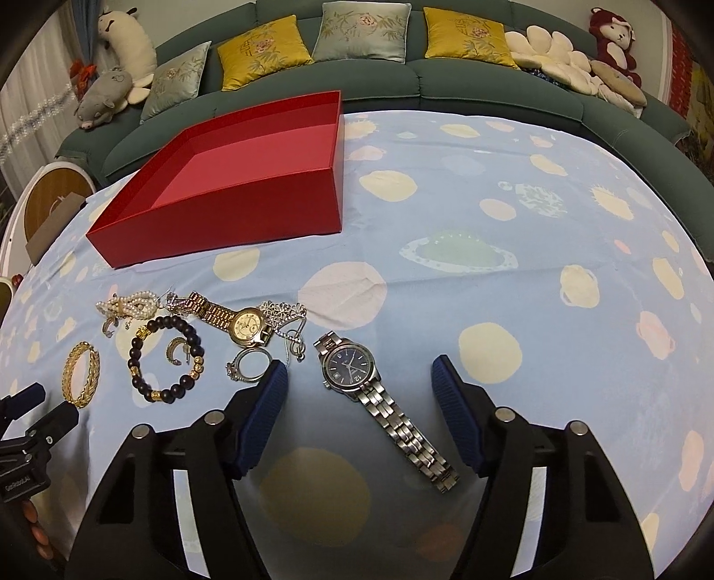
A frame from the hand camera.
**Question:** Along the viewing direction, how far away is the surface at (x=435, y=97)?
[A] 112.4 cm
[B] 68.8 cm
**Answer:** B

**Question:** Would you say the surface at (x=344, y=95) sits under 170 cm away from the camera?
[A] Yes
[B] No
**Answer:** A

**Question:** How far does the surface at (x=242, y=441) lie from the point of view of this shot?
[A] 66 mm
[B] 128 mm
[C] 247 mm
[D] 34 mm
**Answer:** A

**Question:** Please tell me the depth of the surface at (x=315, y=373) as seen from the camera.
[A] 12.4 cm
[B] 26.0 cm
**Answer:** A

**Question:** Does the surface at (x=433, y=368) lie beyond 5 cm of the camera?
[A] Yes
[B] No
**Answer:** A

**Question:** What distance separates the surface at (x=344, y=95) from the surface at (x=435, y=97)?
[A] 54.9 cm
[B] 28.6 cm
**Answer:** B

